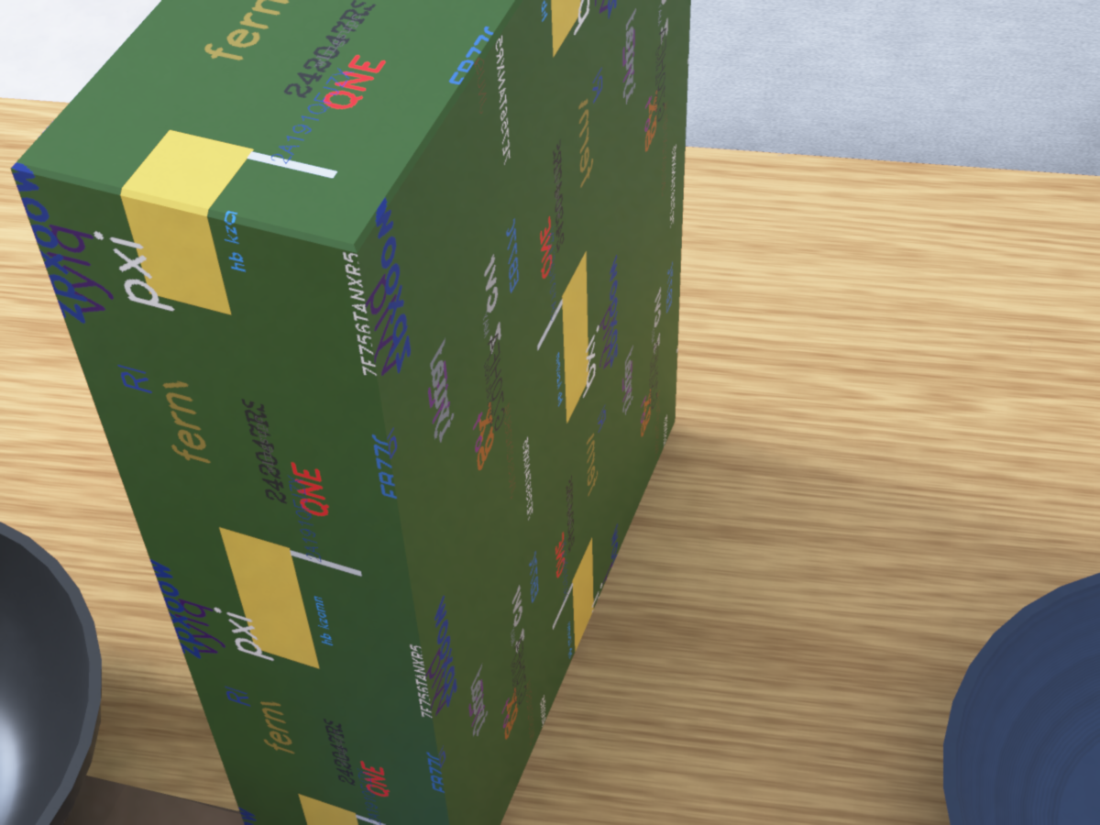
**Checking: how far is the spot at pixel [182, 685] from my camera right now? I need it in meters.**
0.452

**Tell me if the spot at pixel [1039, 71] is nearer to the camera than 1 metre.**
No.

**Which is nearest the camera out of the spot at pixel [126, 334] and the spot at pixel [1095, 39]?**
spot at pixel [126, 334]

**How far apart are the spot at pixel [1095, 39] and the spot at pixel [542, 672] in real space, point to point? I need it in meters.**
1.466

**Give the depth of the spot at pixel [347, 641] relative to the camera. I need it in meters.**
0.327

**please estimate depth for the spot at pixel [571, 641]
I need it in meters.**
0.445

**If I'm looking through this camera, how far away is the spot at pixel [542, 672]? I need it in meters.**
0.421

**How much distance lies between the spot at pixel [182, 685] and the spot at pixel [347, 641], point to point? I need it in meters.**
0.142

